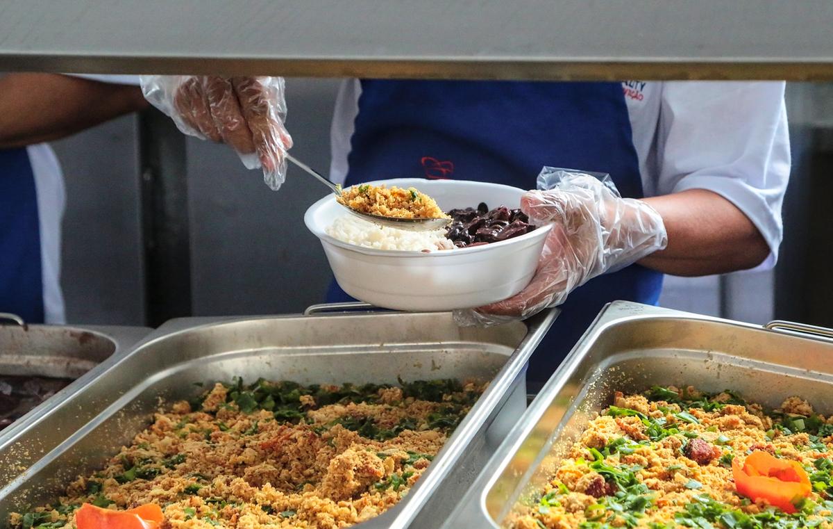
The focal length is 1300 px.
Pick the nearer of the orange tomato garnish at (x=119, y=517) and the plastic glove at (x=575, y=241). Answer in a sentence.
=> Of the two, the orange tomato garnish at (x=119, y=517) and the plastic glove at (x=575, y=241), the one nearest the camera is the orange tomato garnish.
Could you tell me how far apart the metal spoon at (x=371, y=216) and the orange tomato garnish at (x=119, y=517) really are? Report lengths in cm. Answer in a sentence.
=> From the metal spoon at (x=371, y=216) to the orange tomato garnish at (x=119, y=517) it is 32.5cm.
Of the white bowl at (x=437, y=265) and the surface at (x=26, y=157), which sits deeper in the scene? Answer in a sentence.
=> Between the white bowl at (x=437, y=265) and the surface at (x=26, y=157), the greater distance from the camera belongs to the surface at (x=26, y=157).
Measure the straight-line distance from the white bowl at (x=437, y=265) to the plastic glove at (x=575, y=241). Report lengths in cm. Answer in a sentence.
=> Measured in 3D, the distance from the white bowl at (x=437, y=265) to the plastic glove at (x=575, y=241) is 18.4cm.
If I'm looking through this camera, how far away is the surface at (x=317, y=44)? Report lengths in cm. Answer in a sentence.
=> The camera's distance to the surface at (x=317, y=44) comes out to 75.2cm.
